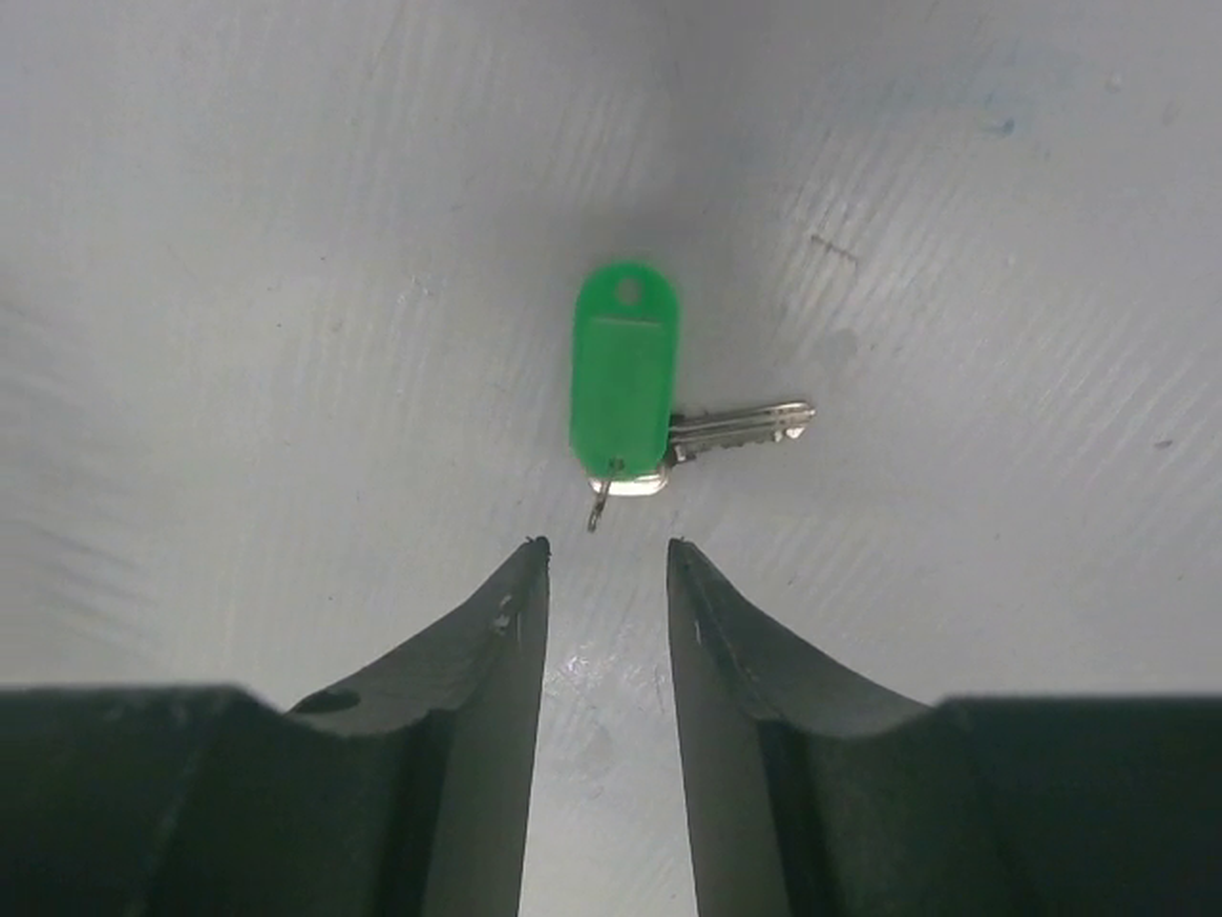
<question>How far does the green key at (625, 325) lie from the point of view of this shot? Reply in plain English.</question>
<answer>The distance between the lens and the green key at (625, 325) is 15.9 centimetres.</answer>
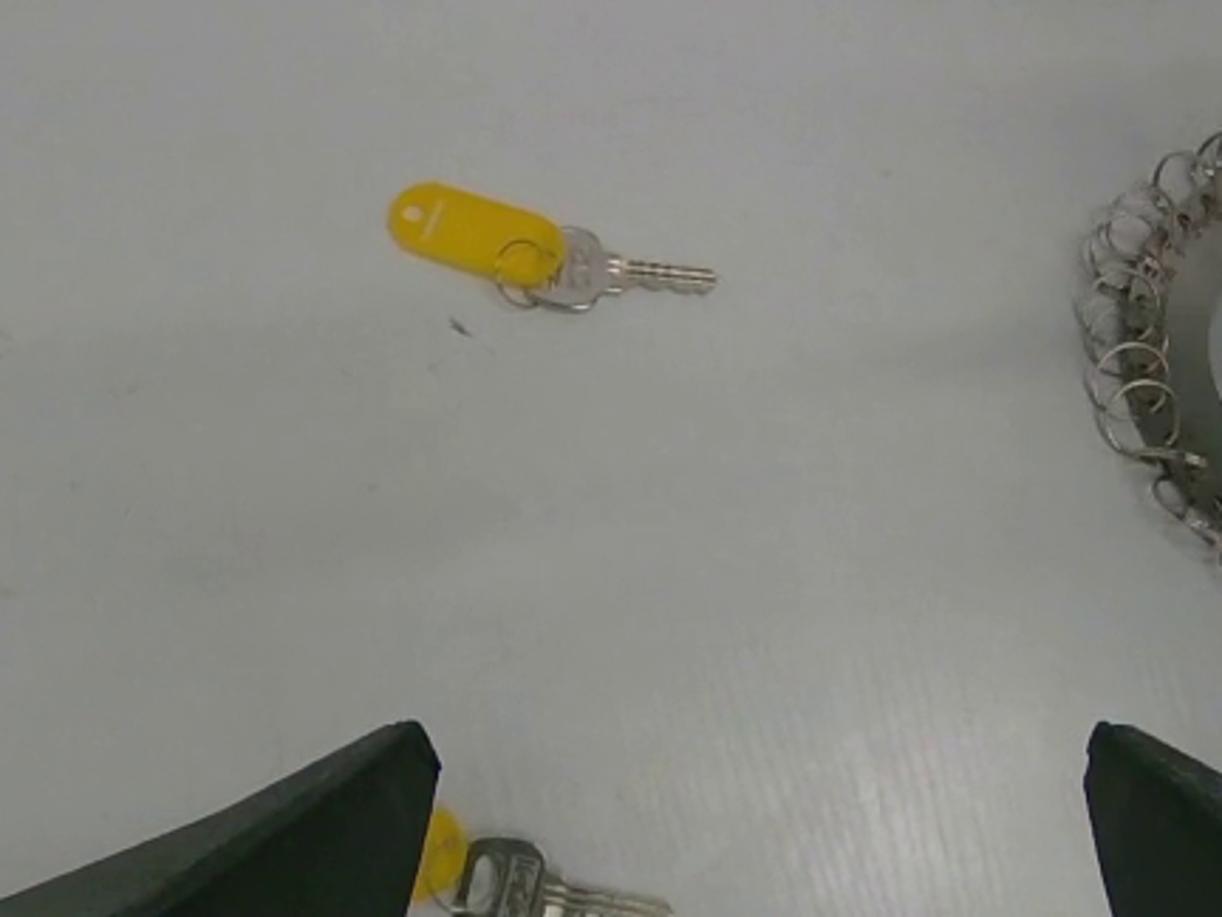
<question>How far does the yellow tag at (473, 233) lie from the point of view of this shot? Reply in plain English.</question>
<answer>The distance between the lens and the yellow tag at (473, 233) is 30.3 centimetres.</answer>
